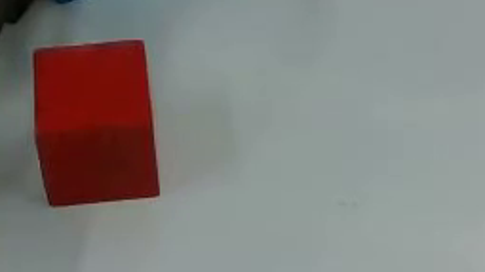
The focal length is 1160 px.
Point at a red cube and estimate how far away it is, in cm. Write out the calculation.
Location: (96, 136)
Edge pixels: (86, 46), (101, 200)
Size in pixels = sqrt((101 - 86)^2 + (200 - 46)^2) = 155 px
Physical size: about 6.5 cm
Depth = focal length * physical size / size in pixels = 1160 * 6.5 / 155 = 48.6 cm
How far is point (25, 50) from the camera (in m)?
0.562
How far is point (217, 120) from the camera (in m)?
0.525
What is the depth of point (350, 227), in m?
0.482
